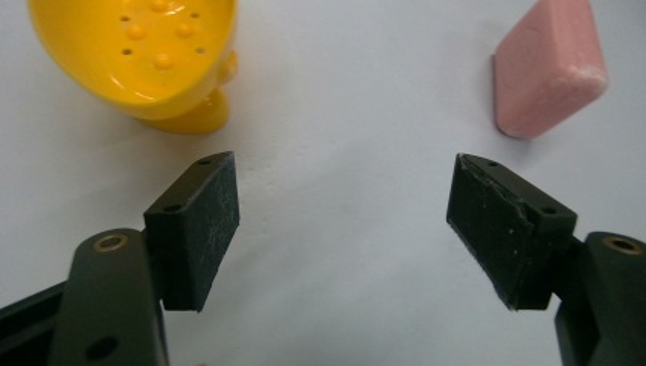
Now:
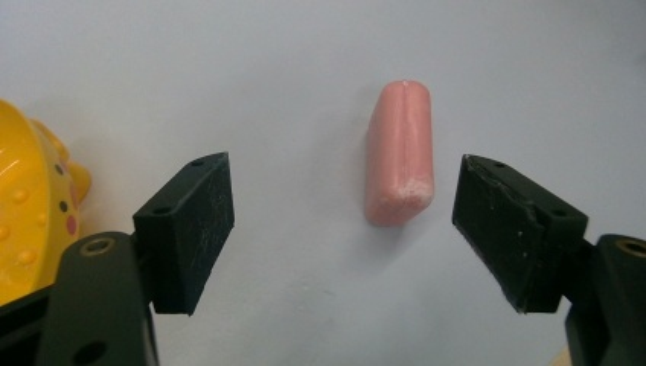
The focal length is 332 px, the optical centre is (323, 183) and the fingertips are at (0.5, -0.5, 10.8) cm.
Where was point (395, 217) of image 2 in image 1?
[548, 114]
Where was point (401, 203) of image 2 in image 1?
[578, 86]
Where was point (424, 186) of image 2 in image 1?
[601, 73]
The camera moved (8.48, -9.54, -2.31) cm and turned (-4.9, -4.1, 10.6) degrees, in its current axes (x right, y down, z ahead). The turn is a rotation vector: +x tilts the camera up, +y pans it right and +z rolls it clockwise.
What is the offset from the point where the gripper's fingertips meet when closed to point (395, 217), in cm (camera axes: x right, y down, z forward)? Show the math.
Same point in image 1: (548, 114)
Lens distortion: small
Without the rotation = (548, 114) rotated by (4.9, 4.1, -10.6) degrees = (570, 33)
Disparity in y = 33 - 217 = -184 px
Pixels from centre = 33 - 183 = -150 px
Depth = (focal length × move down - pixels from centre × move ahead) / disparity = (332 × (-9.54) - (-150) × (-2.31)) / (-184) = (-3167.28 - 346.5) / (-184) = -3513.78 / (-184) = 19.1 cm
Right of the camera = (x - centre x) × depth / focal length = (395 - 323) × 19.1 / 332 = 4.1 cm
Down from the camera = (y - centre y) × depth / focal length = (217 - 183) × 19.1 / 332 = 2.0 cm
From the fingertips = (right, down, depth) - fingertips = (4.1, 2.0, 19.1) - (0.5, -0.5, 10.8) = (3.6, 2.5, 8.3) cm
If I closed now, would that point be between the fingertips? no
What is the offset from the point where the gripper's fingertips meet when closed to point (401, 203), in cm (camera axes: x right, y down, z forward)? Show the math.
Same point in image 1: (578, 86)
Lens distortion: small
Without the rotation = (578, 86) rotated by (4.9, 4.1, -10.6) degrees = (601, -5)
Disparity in y = -5 - 203 = -208 px
Pixels from centre = -5 - 183 = -188 px
Depth = (focal length × move down - pixels from centre × move ahead) / disparity = (332 × (-9.54) - (-188) × (-2.31)) / (-208) = (-3167.28 - 434.28) / (-208) = -3601.56 / (-208) = 17.3 cm
Right of the camera = (x - centre x) × depth / focal length = (401 - 323) × 17.3 / 332 = 4.1 cm
Down from the camera = (y - centre y) × depth / focal length = (203 - 183) × 17.3 / 332 = 1.0 cm
From the fingertips = (right, down, depth) - fingertips = (4.1, 1.0, 17.3) - (0.5, -0.5, 10.8) = (3.6, 1.5, 6.5) cm
If I closed now, would that point be between the fingertips? no
